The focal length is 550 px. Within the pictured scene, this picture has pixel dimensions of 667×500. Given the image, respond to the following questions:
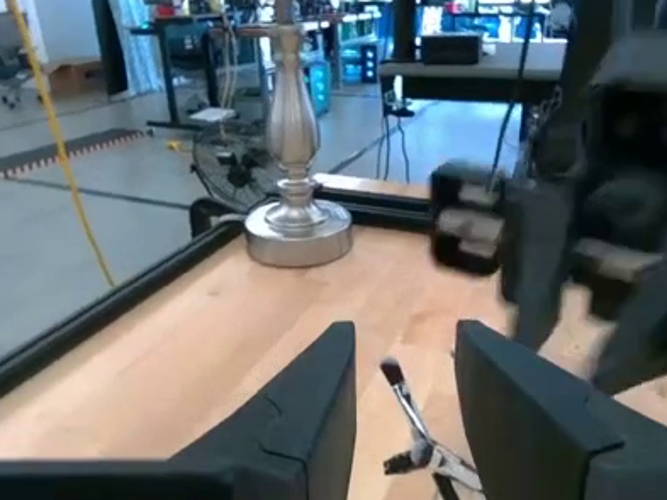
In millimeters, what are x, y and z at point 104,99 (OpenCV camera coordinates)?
(-2388, -1578, 5757)

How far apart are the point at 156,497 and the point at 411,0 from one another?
44.61 inches

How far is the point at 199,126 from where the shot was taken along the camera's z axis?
466.3 centimetres

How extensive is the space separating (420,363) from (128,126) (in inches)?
193.82

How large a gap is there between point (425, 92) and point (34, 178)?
3.35m

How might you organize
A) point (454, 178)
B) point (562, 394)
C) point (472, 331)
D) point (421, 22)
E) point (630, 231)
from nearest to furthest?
point (562, 394), point (472, 331), point (630, 231), point (454, 178), point (421, 22)

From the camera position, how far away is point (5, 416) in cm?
41.4

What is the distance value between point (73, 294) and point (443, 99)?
5.840 feet

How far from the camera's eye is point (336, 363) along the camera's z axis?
3.32 inches

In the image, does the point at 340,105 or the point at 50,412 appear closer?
the point at 50,412

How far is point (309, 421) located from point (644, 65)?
0.690 feet

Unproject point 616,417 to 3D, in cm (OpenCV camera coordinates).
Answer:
(3.4, 2.0, 6.5)

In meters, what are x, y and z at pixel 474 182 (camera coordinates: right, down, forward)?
(0.067, -0.032, 0.257)

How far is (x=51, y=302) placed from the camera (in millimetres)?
2193

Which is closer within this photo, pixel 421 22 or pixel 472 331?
pixel 472 331

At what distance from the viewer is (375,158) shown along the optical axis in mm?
3583

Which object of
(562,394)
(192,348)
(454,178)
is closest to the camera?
(562,394)

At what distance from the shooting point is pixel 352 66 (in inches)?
218.01

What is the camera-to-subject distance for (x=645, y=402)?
402mm

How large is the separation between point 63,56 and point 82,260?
4.08 metres

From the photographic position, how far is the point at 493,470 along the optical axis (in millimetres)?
83

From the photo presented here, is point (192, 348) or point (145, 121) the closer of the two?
point (192, 348)

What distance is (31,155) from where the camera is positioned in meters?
4.18
